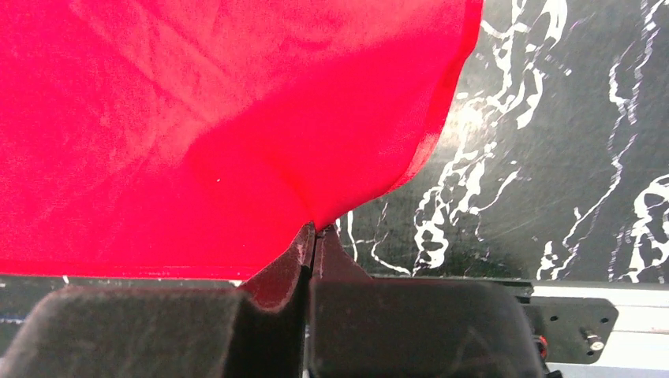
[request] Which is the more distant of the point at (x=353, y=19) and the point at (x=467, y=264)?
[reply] the point at (x=467, y=264)
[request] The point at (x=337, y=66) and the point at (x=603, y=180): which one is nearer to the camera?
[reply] the point at (x=337, y=66)
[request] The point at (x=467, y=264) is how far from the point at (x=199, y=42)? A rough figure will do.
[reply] approximately 10in
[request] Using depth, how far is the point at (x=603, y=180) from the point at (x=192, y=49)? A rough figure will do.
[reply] approximately 11in
